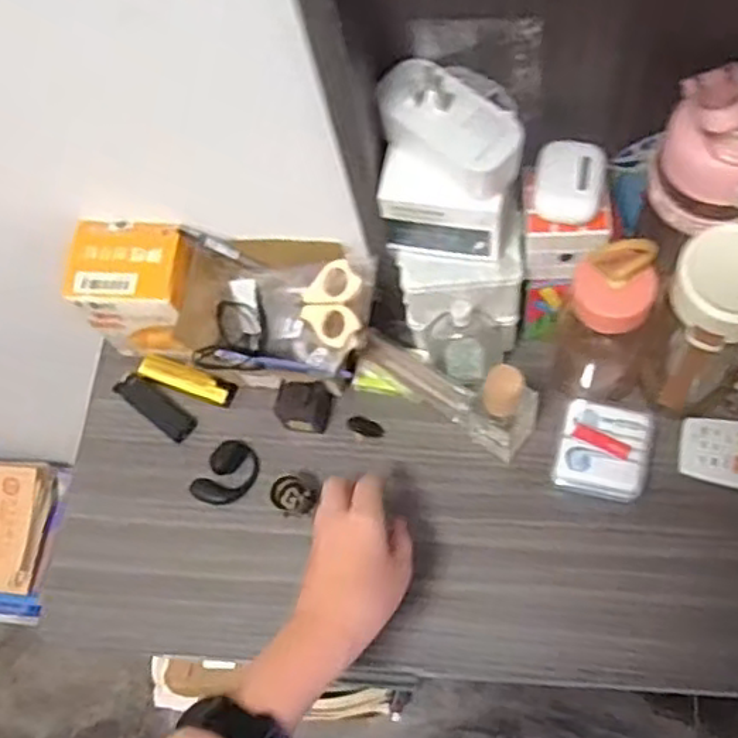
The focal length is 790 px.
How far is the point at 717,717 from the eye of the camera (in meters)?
1.159

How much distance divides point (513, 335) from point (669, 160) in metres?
0.196

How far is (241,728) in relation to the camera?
0.396m

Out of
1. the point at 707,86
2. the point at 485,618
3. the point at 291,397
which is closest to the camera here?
the point at 707,86

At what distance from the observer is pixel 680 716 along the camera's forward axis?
115.5 cm

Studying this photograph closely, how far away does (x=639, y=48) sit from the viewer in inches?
19.15

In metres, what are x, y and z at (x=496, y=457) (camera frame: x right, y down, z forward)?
(0.100, 0.069, 0.608)

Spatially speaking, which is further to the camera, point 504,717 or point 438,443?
point 504,717

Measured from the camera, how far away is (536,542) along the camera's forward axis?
0.578 m

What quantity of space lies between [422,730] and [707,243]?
1.000 metres

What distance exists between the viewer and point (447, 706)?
4.015 feet

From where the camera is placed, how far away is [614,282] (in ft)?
1.610

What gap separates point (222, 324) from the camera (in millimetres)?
639

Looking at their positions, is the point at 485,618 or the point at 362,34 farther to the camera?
the point at 485,618

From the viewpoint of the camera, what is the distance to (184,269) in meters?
0.622

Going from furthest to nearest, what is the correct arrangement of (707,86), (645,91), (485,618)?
1. (485,618)
2. (645,91)
3. (707,86)

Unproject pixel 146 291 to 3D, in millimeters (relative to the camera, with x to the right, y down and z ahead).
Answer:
(-156, -52, 599)

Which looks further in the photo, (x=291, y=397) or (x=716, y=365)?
(x=291, y=397)

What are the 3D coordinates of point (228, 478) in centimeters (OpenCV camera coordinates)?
(-10.9, 8.8, 63.7)

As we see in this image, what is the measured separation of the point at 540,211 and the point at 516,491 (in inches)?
8.20

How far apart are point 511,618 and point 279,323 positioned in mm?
284

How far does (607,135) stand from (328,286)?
0.728ft

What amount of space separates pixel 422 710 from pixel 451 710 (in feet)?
0.157
